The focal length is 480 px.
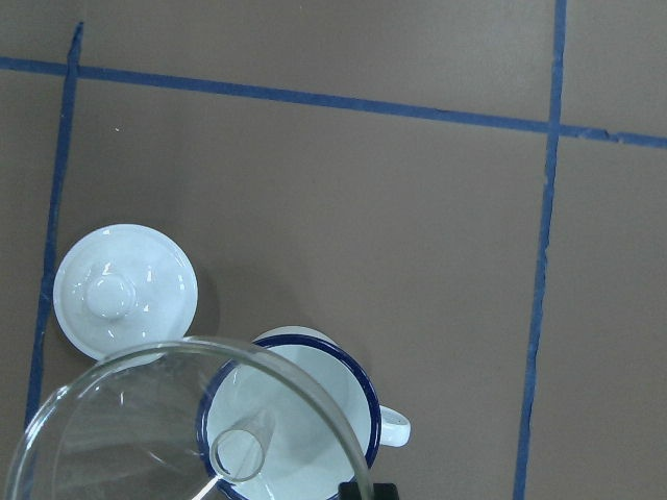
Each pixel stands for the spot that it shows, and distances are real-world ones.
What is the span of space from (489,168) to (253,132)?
0.196 metres

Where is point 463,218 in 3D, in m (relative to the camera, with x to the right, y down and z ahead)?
(0.107, -0.029, 0.401)

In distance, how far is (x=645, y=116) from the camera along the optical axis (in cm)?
41.4

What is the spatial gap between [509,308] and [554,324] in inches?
1.62

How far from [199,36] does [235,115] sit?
0.070m

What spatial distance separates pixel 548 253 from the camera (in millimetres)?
405

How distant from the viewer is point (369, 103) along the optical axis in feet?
1.305

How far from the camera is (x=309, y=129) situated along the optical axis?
1.296ft

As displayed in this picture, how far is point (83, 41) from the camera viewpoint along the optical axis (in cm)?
38.6

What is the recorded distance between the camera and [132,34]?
38.9cm

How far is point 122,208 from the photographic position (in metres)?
0.384

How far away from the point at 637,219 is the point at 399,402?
25.4cm

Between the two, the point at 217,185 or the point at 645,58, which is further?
the point at 645,58

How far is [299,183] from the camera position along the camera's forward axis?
15.49 inches

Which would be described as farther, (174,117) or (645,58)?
(645,58)

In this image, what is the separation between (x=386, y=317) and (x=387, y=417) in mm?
79

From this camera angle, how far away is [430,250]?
1.308 feet

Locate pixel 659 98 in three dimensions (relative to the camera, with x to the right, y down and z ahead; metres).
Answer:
(0.280, -0.133, 0.415)

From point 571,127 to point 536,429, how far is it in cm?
25.5

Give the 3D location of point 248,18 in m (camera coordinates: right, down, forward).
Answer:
(-0.070, -0.191, 0.394)
